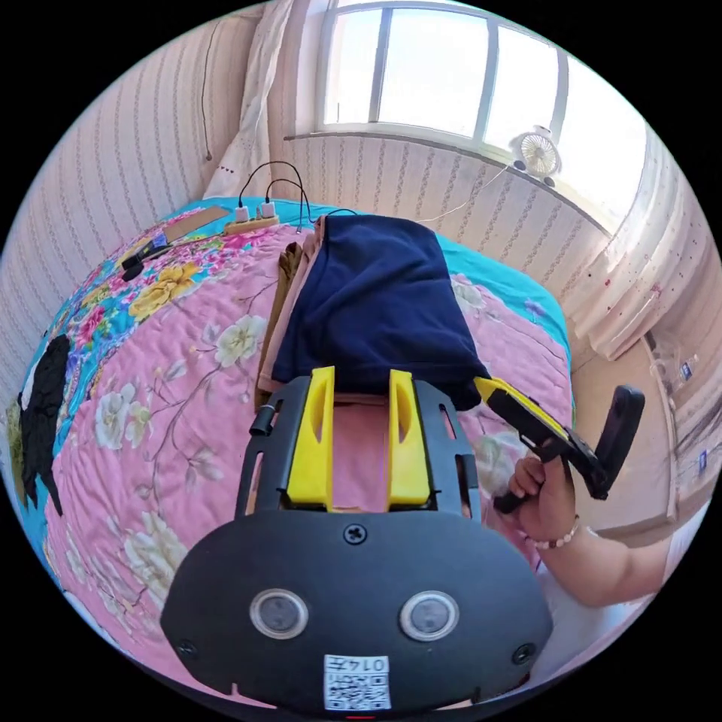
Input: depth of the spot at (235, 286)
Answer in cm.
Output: 39.9 centimeters
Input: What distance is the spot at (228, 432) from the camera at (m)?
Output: 0.246 meters
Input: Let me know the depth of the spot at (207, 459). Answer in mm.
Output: 221 millimeters
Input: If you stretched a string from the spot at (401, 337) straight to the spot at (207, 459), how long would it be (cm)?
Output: 29.7 centimeters
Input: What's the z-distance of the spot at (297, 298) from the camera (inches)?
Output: 11.1 inches
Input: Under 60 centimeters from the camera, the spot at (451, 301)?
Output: yes
